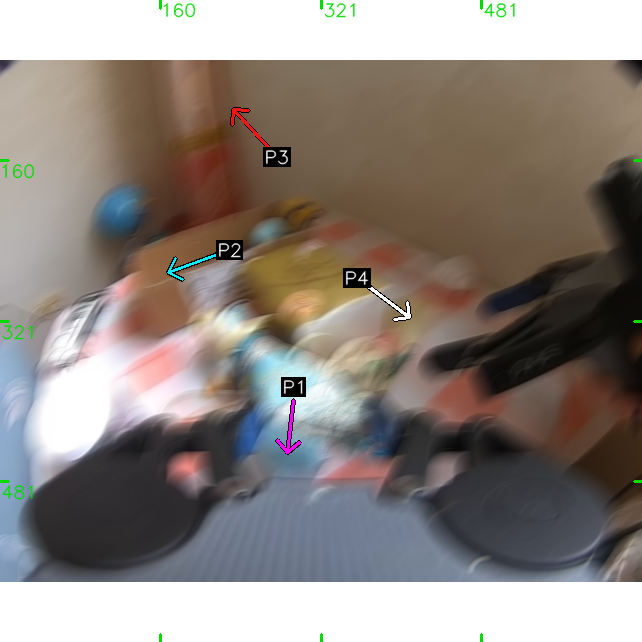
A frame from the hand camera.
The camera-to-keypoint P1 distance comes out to 18.9 centimetres.
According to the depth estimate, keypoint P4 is 30.7 centimetres from the camera.
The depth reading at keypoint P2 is 40.4 centimetres.
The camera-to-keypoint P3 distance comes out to 67.2 centimetres.
